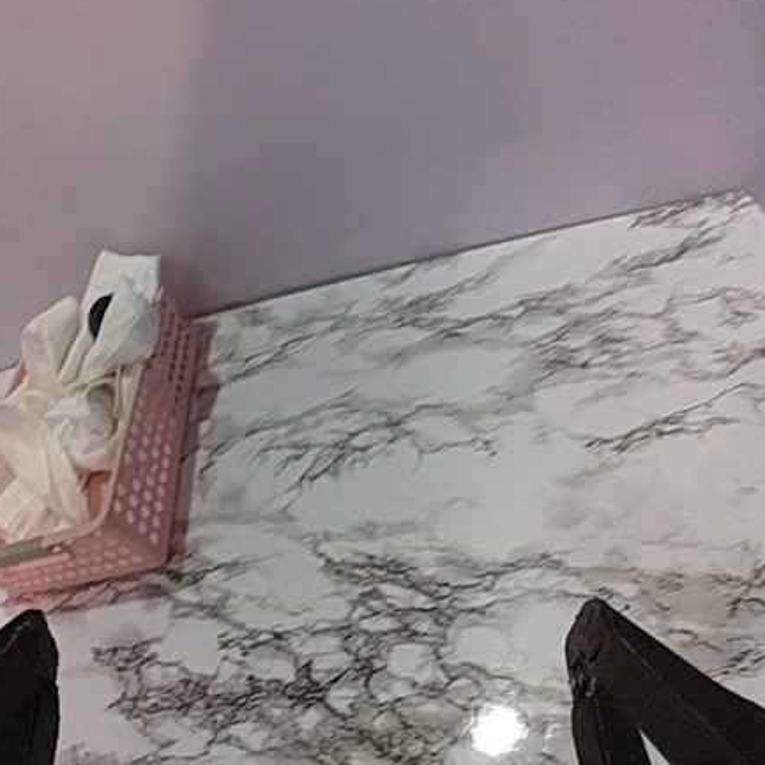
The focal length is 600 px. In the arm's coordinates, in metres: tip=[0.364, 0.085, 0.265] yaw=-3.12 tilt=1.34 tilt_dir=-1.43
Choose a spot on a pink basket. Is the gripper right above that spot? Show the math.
Pink basket: at (122, 543)
Spot straight below the gripper: below the image
Offset right in the image ≈ -0.246 m
Offset up in the image ≈ 0.183 m
Image right, in the arm's axes = (cos(yaw), sin(yaw)) = (cos(-3.12), sin(-3.12)) = (-1.000, -0.022)
Image up, in the arm's axes = (-sin(yaw), cos(yaw)) = (0.022, -1.000)
Move = offset right · image right + offset up · image up = -0.246 · (-1.000, -0.022) + 0.183 · (0.022, -1.000) = (0.250, -0.178) m
Goal = tip + move = (0.364, 0.085) + (0.250, -0.178) = (0.614, -0.093) m
Length of the move = √(0.250² + (-0.178)²) = 0.307 m
Lined up (within 0.02 m)? 0.307 ≥ 0.02, so no
